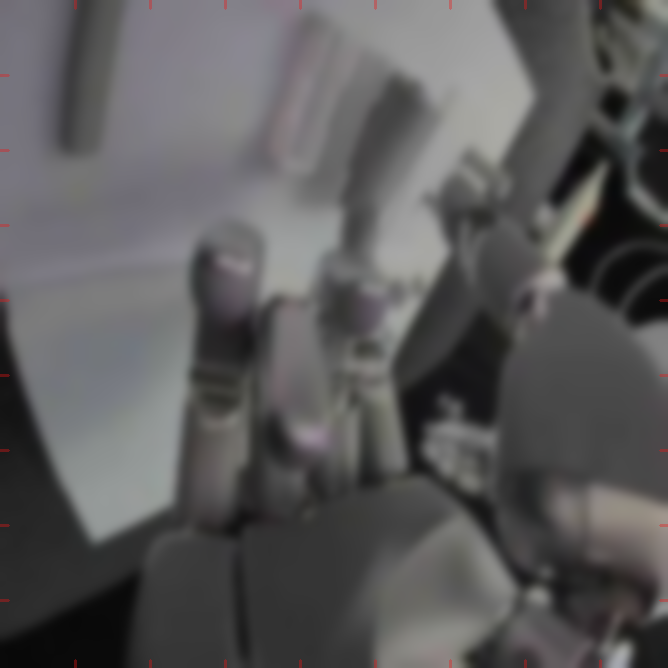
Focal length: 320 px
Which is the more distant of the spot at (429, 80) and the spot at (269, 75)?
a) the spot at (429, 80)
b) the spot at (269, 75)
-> a) the spot at (429, 80)
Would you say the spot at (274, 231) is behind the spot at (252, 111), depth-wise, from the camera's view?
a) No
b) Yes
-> b) Yes
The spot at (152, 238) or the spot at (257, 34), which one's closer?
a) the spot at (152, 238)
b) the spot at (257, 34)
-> b) the spot at (257, 34)
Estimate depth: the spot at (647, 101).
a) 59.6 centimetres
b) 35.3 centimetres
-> a) 59.6 centimetres
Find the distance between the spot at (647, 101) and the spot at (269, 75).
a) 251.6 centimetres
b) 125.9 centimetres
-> b) 125.9 centimetres
